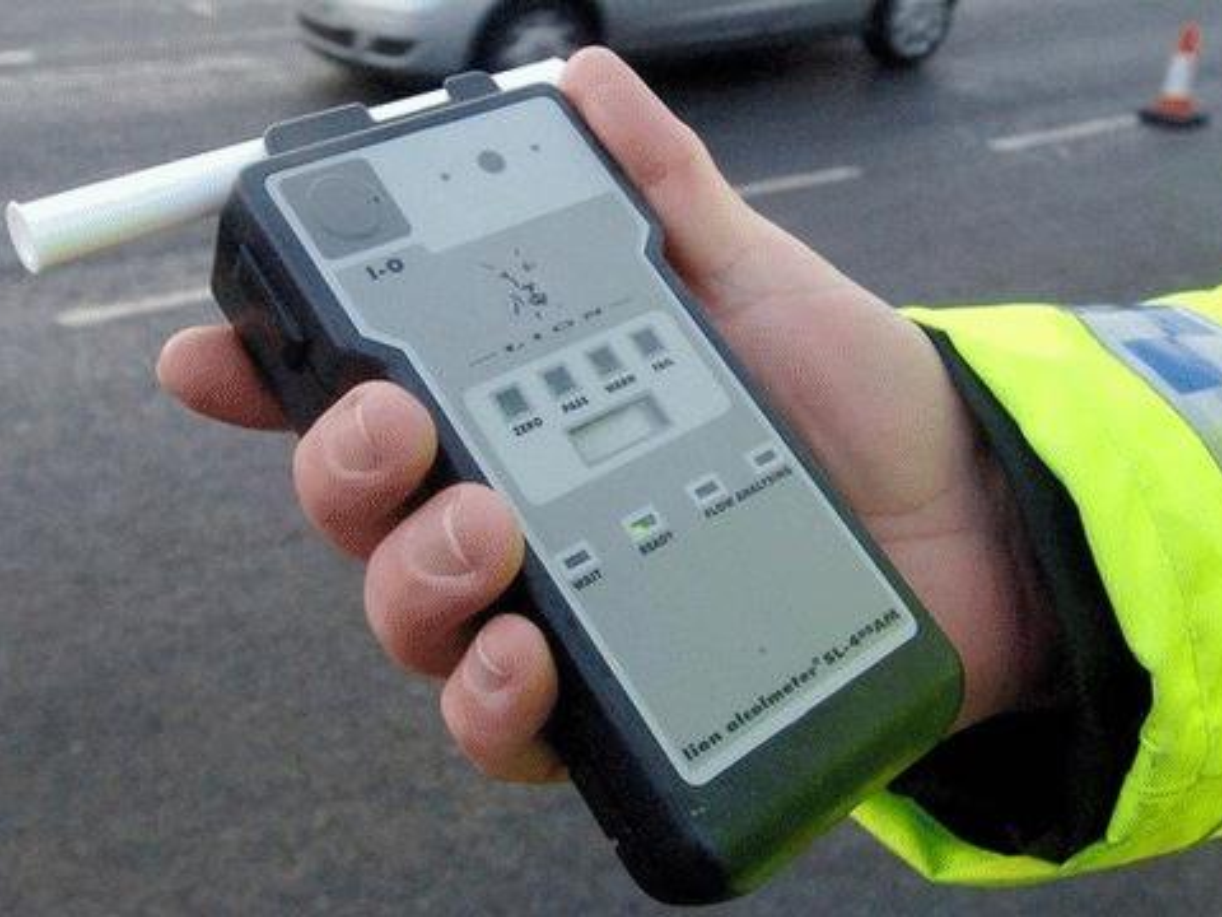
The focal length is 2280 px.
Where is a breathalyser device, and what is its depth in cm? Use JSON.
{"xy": [594, 464], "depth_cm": 44.6}
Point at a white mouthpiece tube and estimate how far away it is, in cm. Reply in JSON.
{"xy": [171, 192], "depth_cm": 42.6}
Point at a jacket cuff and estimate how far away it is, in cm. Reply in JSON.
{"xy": [1095, 681], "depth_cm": 45.4}
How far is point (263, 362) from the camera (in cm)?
44.4
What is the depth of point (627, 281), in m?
0.468
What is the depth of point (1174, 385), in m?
0.473
